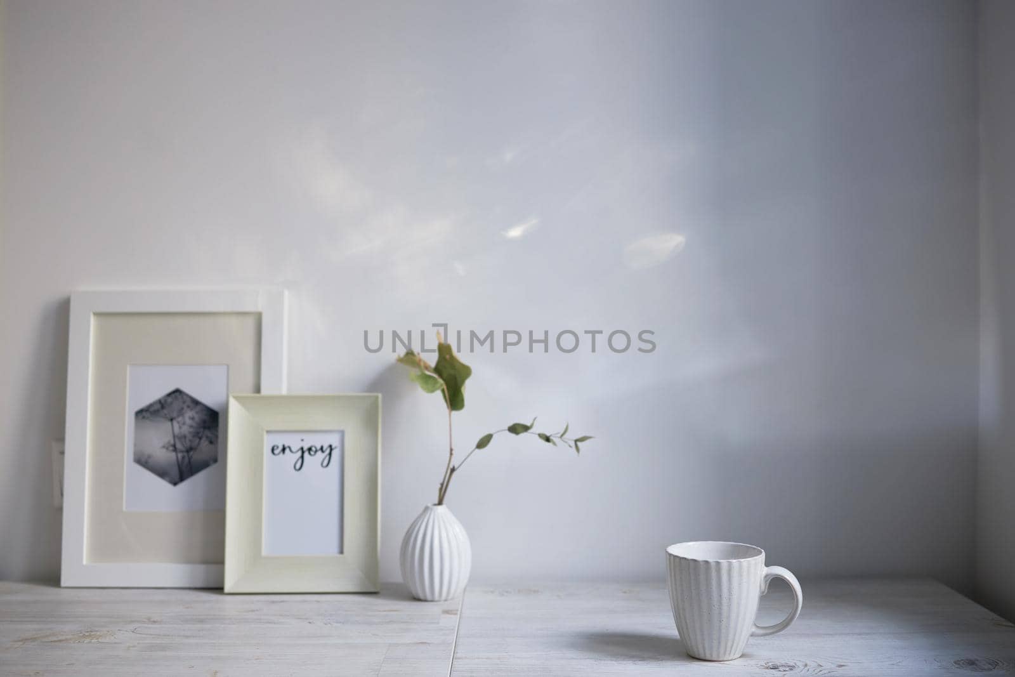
[INFO] farther from lens, the white ceramic mug or the large white picture frame at pixel x=86, y=424: The large white picture frame
[INFO] estimated depth of the small cream picture frame at pixel x=254, y=492: 43.2 in
[INFO] depth reading for the green plant branch at pixel x=455, y=401: 43.3 in
[INFO] depth at point x=853, y=431: 44.6 in
[INFO] estimated depth of point x=609, y=502: 44.6 in
